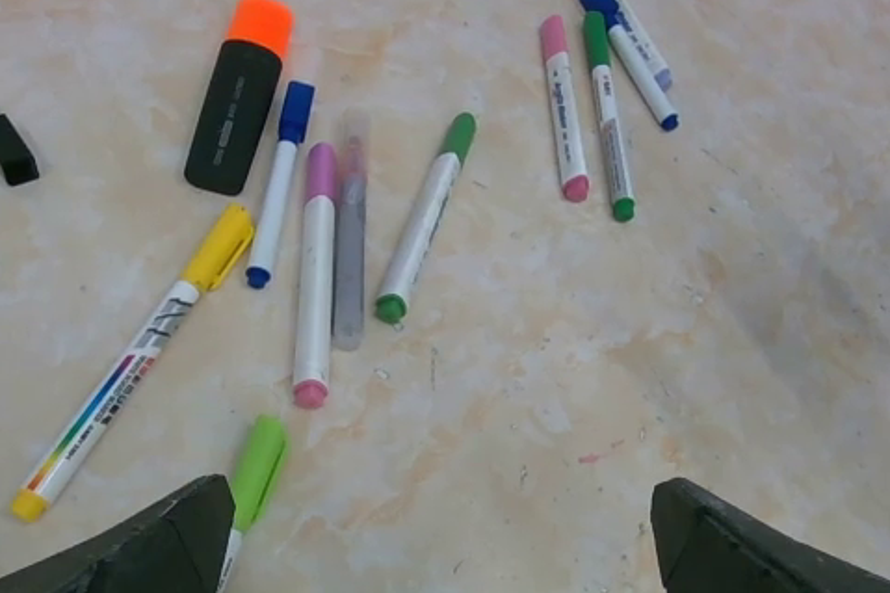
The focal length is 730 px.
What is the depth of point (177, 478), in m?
0.249
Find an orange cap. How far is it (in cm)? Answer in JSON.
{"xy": [264, 19], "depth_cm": 32.6}
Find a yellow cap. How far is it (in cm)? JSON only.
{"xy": [225, 244], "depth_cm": 28.2}
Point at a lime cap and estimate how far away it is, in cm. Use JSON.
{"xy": [261, 463], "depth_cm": 24.9}
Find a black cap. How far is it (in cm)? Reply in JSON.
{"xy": [6, 145], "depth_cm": 26.9}
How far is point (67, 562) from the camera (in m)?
0.100
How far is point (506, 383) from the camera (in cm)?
30.3
